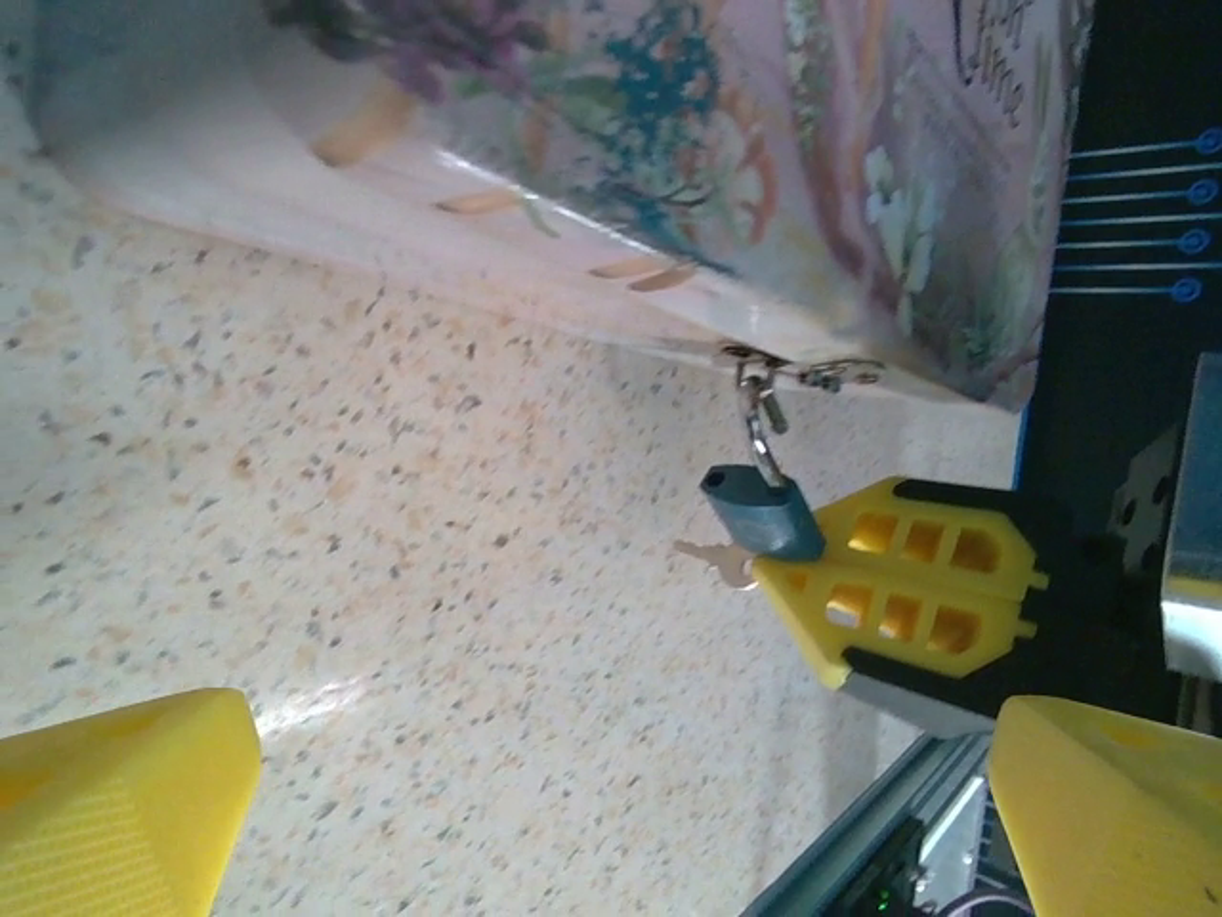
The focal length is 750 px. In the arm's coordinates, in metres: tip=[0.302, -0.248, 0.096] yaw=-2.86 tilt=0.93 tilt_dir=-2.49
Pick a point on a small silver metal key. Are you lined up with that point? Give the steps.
Small silver metal key: pixel (728, 558)
Where the gripper would land, going straight down: (287, 583)
Gap right in the picture ≈ 0.105 m
Gap up in the picture ≈ -0.014 m, after correcting for the viewing angle (in raw pixels, the point is above the landing spot)
Picture right, in the arm's axes = (cos(yaw), sin(yaw)) = (cos(-2.86), sin(-2.86)) = (-0.961, -0.278)
Picture up, in the arm's axes = (-sin(yaw), cos(yaw)) = (0.278, -0.961)
Move = gap right × picture right + gap up × picture up = 0.105 × (-0.961, -0.278) + (-0.014) × (0.278, -0.961) = (-0.105, -0.016) m
Goal = tip + move = (0.302, -0.248) + (-0.105, -0.016) = (0.197, -0.264) m
Distance to move = √((-0.105)² + (-0.016)²) = 0.106 m
Lined up (within 0.02 m)? 0.106 ≥ 0.02, so no
